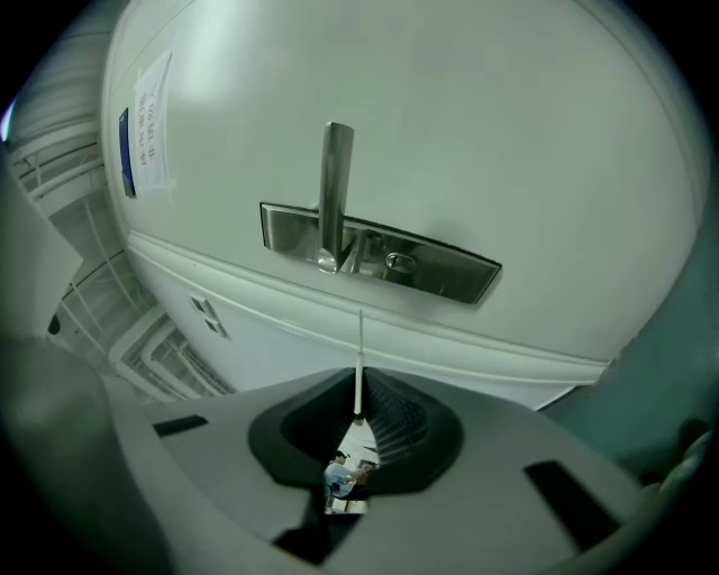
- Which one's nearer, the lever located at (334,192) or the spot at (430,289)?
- the lever located at (334,192)
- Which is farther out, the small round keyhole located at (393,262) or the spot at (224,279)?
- the spot at (224,279)
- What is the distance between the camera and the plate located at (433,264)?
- 7.4 inches
